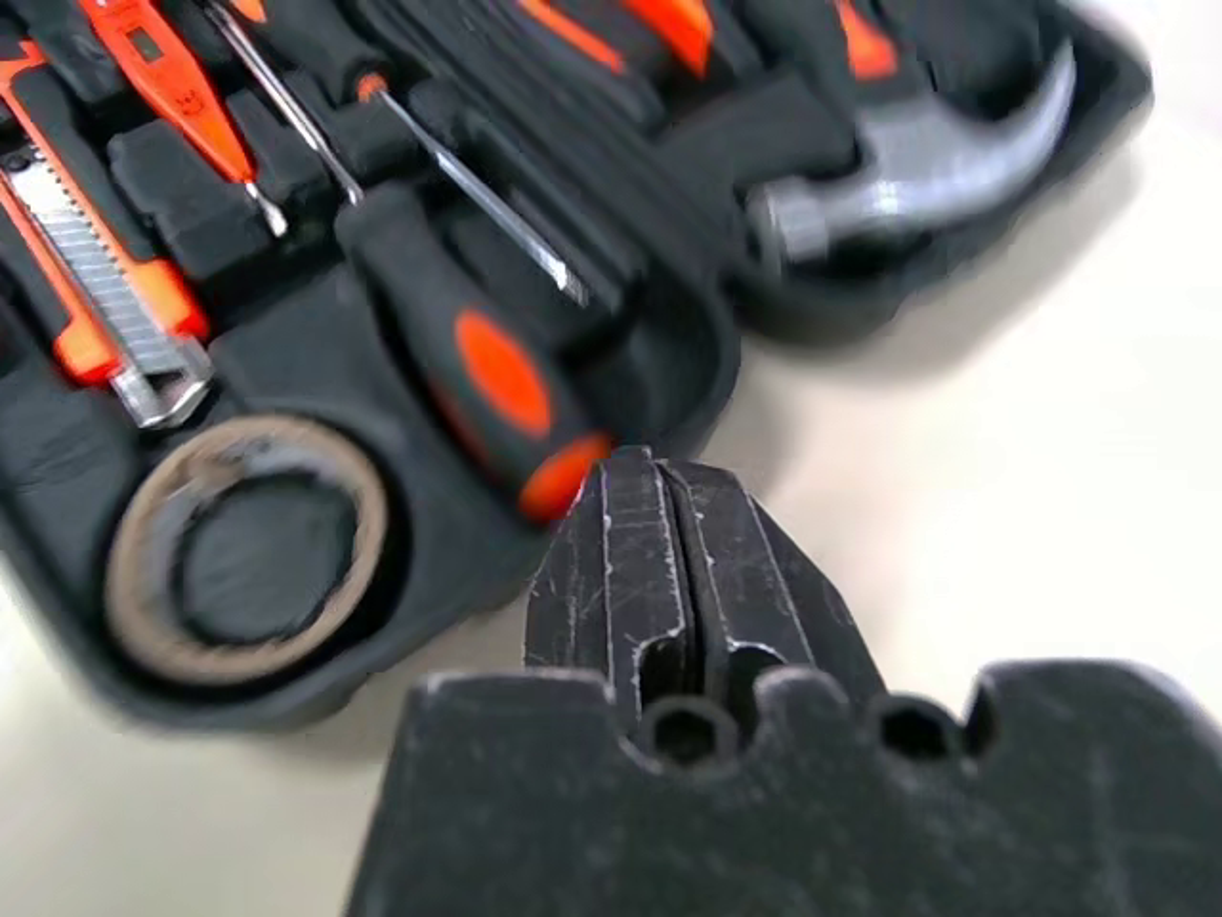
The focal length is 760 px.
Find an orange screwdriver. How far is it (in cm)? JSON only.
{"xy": [155, 58], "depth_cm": 20.4}
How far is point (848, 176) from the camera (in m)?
0.187
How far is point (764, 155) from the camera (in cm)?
18.9
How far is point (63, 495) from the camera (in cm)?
14.5
